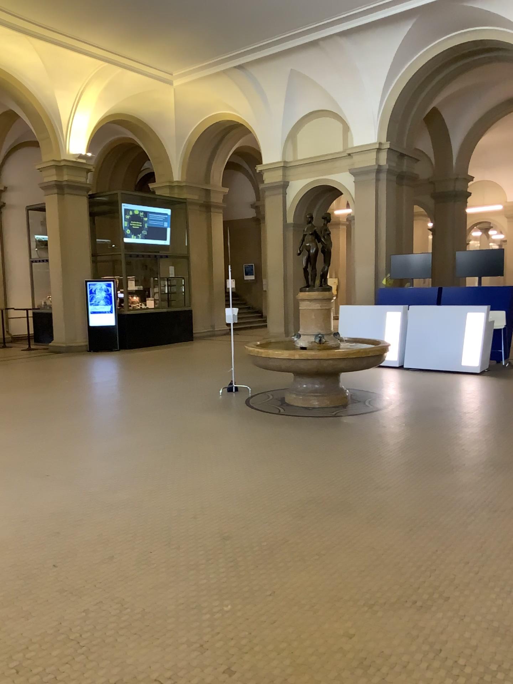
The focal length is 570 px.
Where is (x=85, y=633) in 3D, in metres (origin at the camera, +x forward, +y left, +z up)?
(2.63, 0.79, -1.38)

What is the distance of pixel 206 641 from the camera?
256cm

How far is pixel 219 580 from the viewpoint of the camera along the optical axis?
3.07 meters

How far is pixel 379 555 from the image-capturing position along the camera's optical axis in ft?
10.8

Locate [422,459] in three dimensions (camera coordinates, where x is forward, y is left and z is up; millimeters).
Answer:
(4910, -1442, -1081)

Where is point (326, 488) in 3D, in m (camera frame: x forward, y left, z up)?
(4.37, -0.54, -1.19)

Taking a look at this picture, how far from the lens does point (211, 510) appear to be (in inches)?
158

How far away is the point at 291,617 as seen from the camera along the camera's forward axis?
2717 mm

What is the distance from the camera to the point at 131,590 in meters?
2.98

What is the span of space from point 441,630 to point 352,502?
1523mm

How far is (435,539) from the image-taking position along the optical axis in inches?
137

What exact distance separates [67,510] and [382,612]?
7.74ft

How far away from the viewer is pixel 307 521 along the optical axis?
381cm

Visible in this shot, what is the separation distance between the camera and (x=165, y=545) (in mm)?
3498
